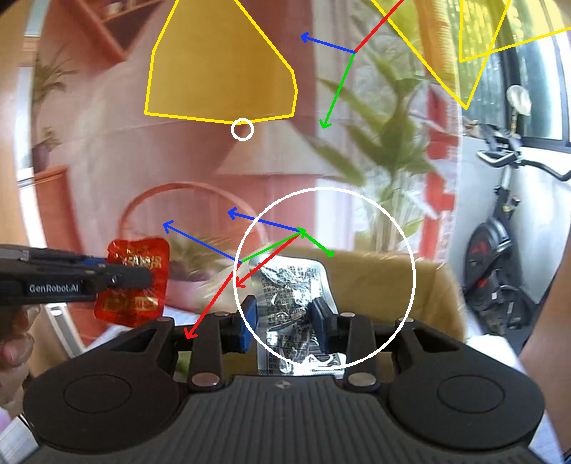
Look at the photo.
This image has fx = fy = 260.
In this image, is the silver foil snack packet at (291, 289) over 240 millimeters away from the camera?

No

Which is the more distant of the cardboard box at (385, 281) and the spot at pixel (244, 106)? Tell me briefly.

The spot at pixel (244, 106) lies farther out.

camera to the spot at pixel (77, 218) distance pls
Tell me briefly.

Somewhere near 571 millimeters.

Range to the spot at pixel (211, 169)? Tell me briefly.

Approximately 555 millimeters.

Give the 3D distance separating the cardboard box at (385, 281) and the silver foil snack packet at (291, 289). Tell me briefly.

Straight line: 279 millimeters.

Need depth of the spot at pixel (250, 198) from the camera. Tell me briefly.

581 millimeters, roughly.

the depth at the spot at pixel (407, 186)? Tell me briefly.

I'd say 572 millimeters.

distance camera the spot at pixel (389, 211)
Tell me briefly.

Looks like 590 millimeters.

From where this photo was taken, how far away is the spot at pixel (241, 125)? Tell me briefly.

525 millimeters, roughly.

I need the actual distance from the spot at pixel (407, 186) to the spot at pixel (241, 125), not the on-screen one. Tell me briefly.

It comes to 401 millimeters.

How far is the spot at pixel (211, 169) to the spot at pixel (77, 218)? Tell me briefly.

Roughly 417 millimeters in a straight line.

